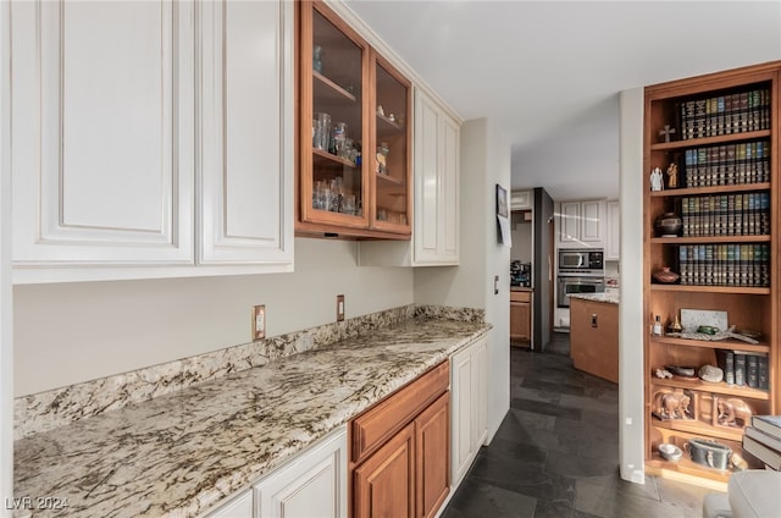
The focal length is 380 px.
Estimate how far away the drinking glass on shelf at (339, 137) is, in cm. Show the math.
Edges: (340, 122), (340, 156)
True size: about 14.8 cm
Apparent size = 156 - 122 = 34 px
Depth = focal length * true size / apparent size = 380 * 14.8 / 34 = 165.4 cm
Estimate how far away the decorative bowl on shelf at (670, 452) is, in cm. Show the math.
Edges: (659, 452), (683, 452)
True size: about 14.8 cm
Apparent size = 683 - 659 = 24 px
Depth = focal length * true size / apparent size = 380 * 14.8 / 24 = 234.3 cm
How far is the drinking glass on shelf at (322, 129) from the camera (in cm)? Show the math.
Edges: (322, 112), (322, 150)
True size: about 15.3 cm
Apparent size = 150 - 112 = 38 px
Depth = focal length * true size / apparent size = 380 * 15.3 / 38 = 153.0 cm
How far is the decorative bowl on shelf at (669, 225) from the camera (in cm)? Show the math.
Edges: (653, 225), (682, 225)
True size: about 17.4 cm
Apparent size = 682 - 653 = 29 px
Depth = focal length * true size / apparent size = 380 * 17.4 / 29 = 228.0 cm
